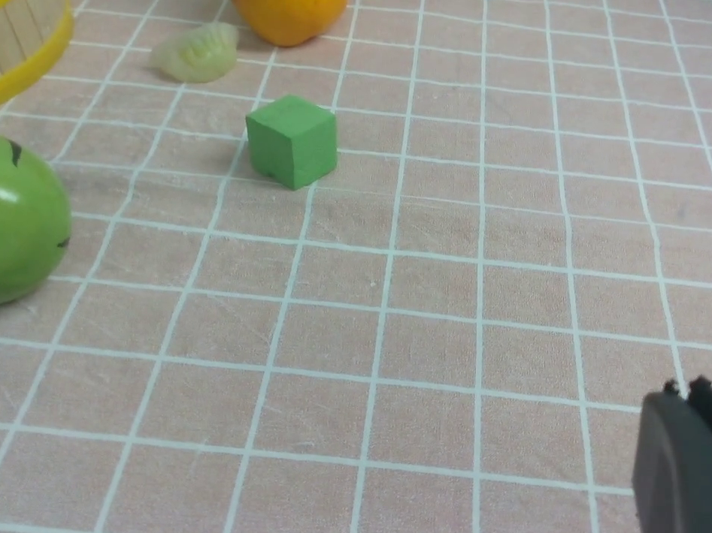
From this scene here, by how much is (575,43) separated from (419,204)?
0.735ft

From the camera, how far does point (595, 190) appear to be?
15.47 inches

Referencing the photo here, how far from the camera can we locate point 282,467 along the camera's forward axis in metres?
0.276

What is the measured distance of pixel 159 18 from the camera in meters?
0.497

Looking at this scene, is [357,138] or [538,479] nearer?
[538,479]

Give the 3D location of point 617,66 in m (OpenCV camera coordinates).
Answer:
(0.190, -0.146, 0.485)

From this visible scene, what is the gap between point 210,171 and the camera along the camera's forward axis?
1.279ft

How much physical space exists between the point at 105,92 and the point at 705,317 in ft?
1.204

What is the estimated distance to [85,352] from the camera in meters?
0.312

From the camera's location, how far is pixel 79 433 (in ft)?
0.941

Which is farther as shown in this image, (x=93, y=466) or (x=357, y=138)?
(x=357, y=138)

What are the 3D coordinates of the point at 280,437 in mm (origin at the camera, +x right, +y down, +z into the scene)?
(-31, 71, 285)

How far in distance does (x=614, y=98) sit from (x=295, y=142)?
23.7 centimetres

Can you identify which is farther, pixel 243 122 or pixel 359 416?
pixel 243 122

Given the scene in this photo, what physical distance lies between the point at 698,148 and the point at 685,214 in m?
0.069

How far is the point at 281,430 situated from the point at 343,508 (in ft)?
0.140

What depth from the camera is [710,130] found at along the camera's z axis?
0.437m

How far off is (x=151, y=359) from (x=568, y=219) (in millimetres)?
230

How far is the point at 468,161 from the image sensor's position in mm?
407

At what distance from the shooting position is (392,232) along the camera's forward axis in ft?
1.197

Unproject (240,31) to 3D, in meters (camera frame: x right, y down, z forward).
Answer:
(-0.080, -0.165, 0.491)
